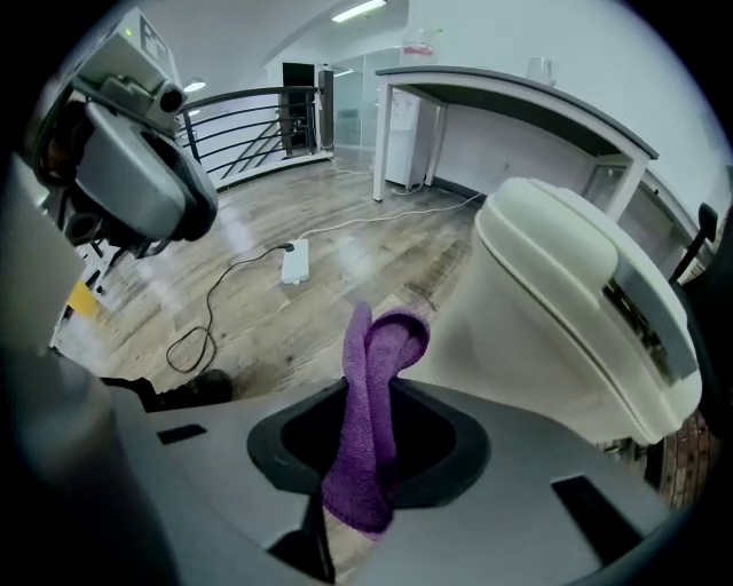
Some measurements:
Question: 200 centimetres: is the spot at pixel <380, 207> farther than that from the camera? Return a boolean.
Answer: False

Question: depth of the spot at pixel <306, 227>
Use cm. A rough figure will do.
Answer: 79 centimetres

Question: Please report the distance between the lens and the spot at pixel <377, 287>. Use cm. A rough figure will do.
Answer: 55 centimetres

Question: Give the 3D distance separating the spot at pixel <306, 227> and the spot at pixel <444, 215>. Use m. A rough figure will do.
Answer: 0.80 metres

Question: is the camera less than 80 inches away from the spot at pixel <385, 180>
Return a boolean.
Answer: True

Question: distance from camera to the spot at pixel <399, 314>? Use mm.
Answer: 114 millimetres

